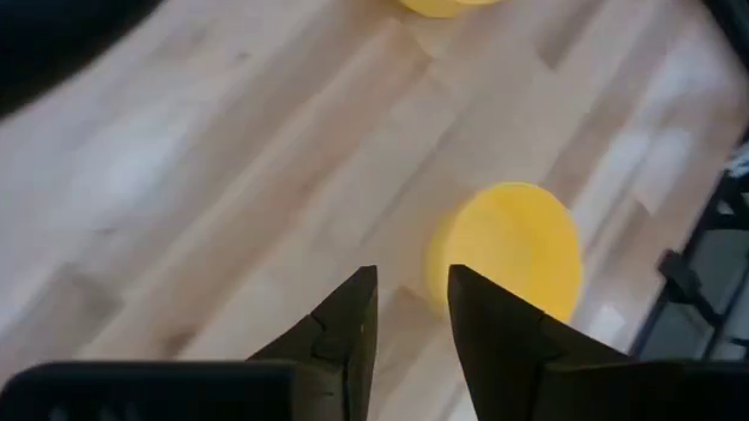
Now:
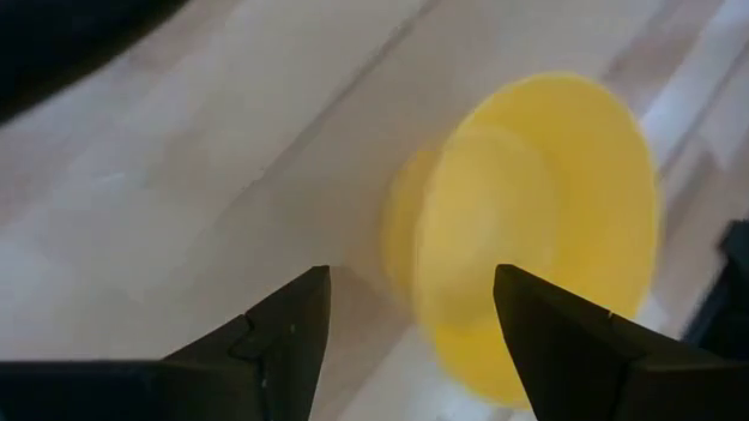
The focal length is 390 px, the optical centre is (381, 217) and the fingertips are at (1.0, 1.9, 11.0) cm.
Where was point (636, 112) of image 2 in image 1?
[572, 193]
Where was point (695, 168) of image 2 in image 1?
[631, 216]
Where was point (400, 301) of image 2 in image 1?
[439, 310]
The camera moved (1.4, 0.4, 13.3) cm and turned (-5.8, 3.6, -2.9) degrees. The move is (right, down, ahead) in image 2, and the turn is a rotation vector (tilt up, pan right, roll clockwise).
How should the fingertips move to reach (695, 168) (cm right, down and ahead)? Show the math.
Same point in image 1: (631, 216)
Lens distortion: small
With the camera's turn undone = (631, 216) rotated by (5.8, -3.6, 2.9) degrees = (599, 189)
Parallax in x = 599 − 695 = -96 px
Pixels from centre = 599 − 381 = 218 px
Depth = (focal length × move right − pixels from centre × move ahead) / parallax = (390 × 1.4 − 218 × 13.3) / (-96) = (546 − 2899.4) / (-96) = -2353.4 / (-96) = 24.5 cm
Right of the camera ≈ 20.1 cm
Down from the camera ≈ -3.1 cm
From the fingertips = (right, down, depth) − fingertips = (20.1, -3.1, 24.5) − (1.0, 1.9, 11.0) = (19.1, -5.0, 13.5) cm
If I closed now, would that point be between the fingertips? no
